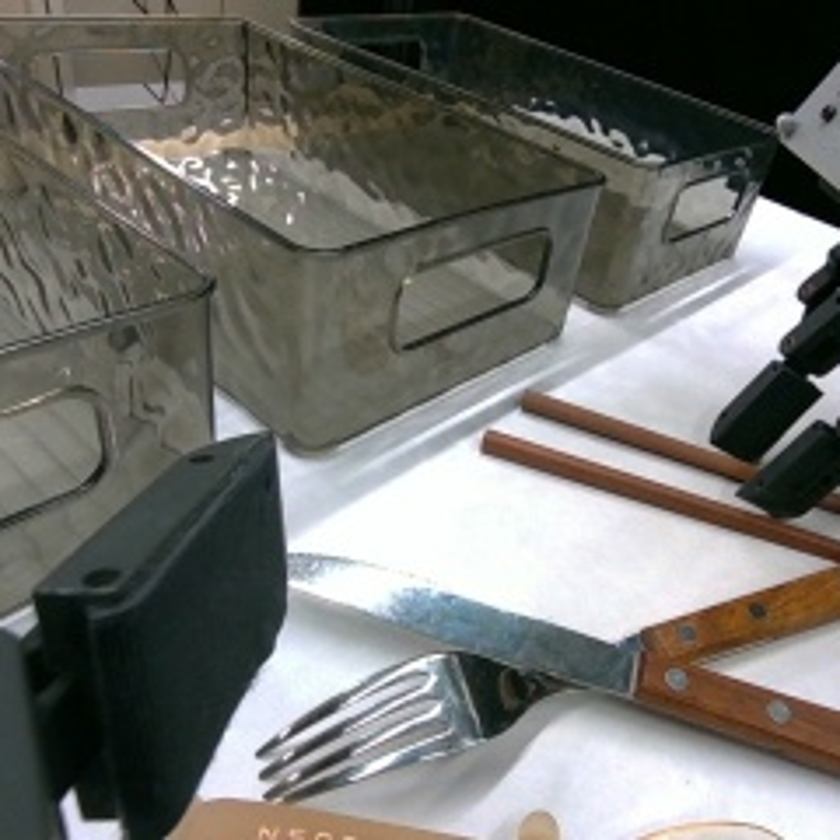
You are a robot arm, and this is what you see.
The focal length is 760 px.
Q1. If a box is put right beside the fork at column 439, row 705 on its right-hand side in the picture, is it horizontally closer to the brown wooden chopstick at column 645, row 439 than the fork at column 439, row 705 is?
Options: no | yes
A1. yes

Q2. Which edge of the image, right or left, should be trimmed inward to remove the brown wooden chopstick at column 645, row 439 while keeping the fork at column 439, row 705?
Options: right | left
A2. right

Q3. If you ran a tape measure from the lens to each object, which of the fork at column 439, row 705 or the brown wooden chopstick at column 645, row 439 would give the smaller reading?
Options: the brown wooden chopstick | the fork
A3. the fork

